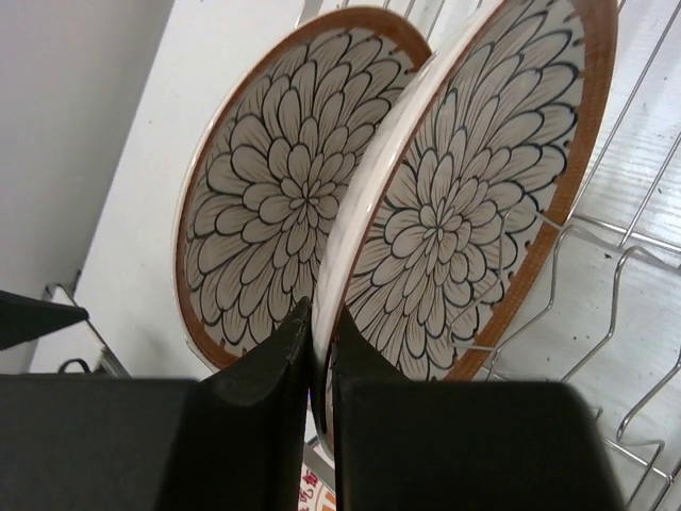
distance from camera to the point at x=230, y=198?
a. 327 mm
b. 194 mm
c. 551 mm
b
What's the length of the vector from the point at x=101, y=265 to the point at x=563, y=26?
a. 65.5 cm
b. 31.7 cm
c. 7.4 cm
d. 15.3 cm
a
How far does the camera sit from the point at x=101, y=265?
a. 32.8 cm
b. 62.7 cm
b
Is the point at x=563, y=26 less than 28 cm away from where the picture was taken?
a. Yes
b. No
a
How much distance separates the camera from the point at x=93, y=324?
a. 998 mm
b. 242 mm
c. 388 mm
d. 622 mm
d
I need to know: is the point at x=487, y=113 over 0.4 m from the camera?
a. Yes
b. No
b
